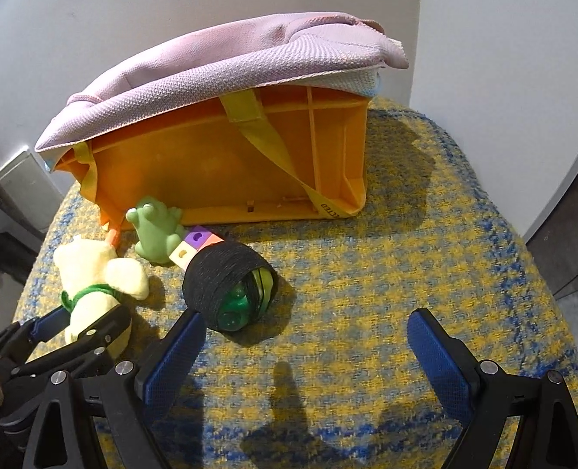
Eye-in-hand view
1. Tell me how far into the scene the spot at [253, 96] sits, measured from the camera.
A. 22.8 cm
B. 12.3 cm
B
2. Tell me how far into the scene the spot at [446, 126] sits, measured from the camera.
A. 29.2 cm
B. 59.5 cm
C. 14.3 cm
A
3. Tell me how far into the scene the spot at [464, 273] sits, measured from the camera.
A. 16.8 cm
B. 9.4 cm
A
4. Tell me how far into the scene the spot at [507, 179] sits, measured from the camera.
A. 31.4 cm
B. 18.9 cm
B
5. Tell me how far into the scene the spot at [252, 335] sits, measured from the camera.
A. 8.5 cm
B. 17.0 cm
B
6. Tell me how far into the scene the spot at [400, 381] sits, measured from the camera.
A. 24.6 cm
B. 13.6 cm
B
